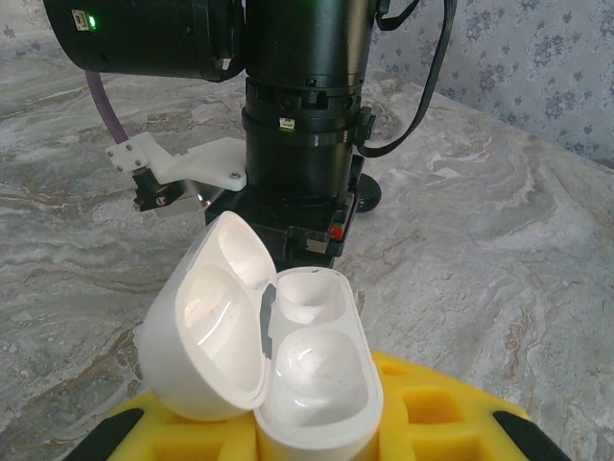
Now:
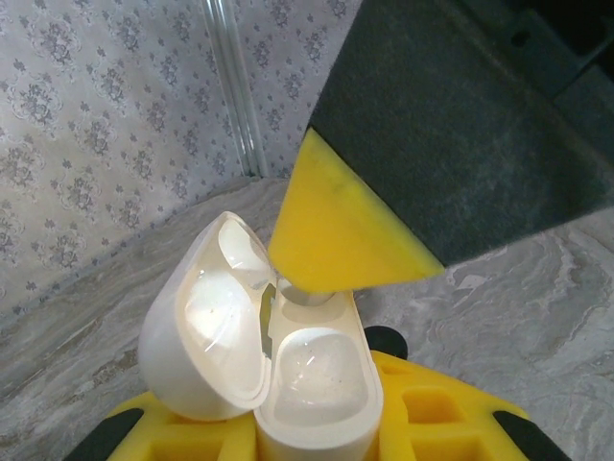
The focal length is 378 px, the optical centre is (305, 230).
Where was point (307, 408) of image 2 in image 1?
moved
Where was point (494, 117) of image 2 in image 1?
out of view
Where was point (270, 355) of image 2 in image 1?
moved
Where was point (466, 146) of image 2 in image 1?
out of view
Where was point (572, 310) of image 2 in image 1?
[518, 217]
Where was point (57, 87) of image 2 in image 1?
out of view
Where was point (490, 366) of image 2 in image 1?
[442, 232]
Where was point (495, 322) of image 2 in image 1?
[456, 205]
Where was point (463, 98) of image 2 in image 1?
out of view
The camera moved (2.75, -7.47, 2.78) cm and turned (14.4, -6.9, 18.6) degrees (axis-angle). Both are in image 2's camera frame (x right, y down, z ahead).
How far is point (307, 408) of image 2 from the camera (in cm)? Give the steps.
In image 1: it moved, so can't triangulate
Estimated depth ≈ 6.0 cm
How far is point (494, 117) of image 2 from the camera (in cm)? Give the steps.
In image 1: out of view, so can't triangulate
Estimated depth ≈ 5.2 cm
